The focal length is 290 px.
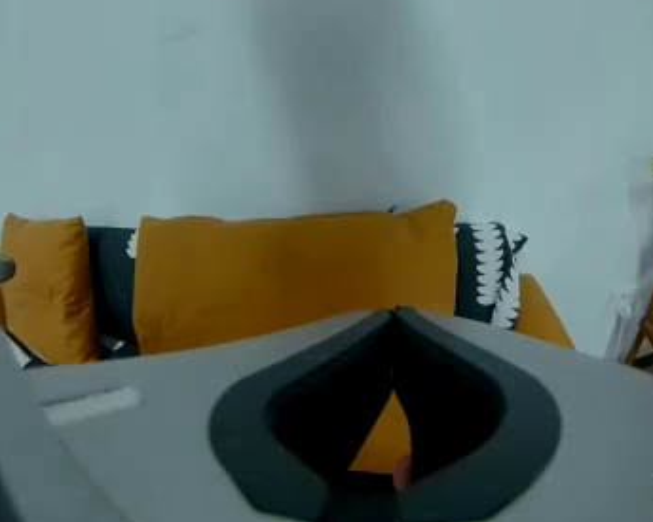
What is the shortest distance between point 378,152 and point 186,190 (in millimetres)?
376

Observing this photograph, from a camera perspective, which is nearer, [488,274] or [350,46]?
[350,46]

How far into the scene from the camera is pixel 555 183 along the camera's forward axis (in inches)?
13.80

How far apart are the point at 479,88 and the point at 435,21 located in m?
0.11

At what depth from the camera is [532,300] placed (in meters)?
0.40

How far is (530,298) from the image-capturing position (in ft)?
1.33

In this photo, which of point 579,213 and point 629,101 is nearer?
point 629,101

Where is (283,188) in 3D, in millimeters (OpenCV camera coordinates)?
(-74, -118, 480)

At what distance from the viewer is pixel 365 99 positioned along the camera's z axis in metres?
0.36

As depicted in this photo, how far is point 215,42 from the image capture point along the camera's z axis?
0.36 metres

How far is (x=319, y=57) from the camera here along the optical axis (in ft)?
1.11

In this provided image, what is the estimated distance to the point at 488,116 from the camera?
323 millimetres

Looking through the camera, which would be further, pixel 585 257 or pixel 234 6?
pixel 585 257

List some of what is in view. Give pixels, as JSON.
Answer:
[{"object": "large orange cushion", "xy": [289, 276]}]

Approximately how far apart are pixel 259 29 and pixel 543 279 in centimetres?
65.8

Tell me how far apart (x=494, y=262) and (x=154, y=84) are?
0.65 metres

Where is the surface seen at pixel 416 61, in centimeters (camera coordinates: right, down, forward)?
(11.3, -26.3, 30.7)

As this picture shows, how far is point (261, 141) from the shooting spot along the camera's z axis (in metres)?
0.44
